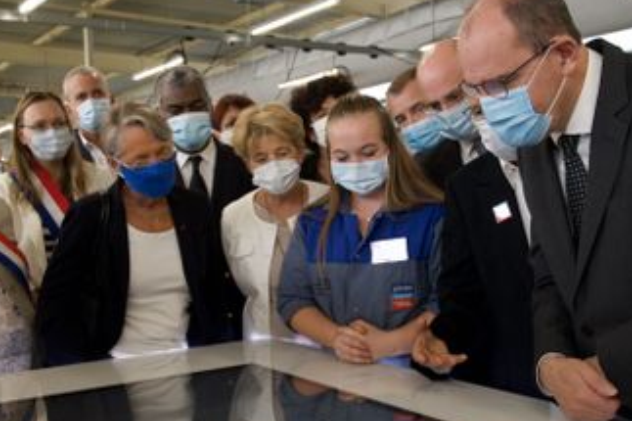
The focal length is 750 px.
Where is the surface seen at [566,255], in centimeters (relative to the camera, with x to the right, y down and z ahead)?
(46, 8, 139)

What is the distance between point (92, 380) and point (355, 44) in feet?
30.3

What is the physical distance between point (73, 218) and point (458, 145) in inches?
49.7

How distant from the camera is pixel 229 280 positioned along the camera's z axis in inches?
94.2

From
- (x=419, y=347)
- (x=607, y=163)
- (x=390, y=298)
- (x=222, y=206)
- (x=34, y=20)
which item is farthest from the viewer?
(x=34, y=20)

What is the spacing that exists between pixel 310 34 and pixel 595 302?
11.0 metres

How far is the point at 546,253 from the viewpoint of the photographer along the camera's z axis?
1.43 meters

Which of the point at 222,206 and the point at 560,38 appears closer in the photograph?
the point at 560,38

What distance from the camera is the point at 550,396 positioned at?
1459mm

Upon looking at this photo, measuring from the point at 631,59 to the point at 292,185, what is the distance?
127 cm

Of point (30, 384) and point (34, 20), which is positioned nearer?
point (30, 384)

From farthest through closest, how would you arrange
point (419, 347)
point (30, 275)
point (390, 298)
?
point (30, 275)
point (390, 298)
point (419, 347)

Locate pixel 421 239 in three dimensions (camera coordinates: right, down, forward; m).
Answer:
(0.28, 0.08, 1.99)

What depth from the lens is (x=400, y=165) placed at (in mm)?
2078

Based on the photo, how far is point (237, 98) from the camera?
4.44 m

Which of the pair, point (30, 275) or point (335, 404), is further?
point (30, 275)

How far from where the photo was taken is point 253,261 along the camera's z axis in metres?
2.36

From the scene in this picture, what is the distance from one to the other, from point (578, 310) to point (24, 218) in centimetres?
203

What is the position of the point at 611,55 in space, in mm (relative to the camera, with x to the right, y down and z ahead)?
(535, -278, 1411)

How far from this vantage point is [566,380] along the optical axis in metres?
1.25

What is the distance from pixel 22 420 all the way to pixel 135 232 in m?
0.87

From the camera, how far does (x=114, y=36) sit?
39.1 feet

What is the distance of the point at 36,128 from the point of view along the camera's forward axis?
2.85 m
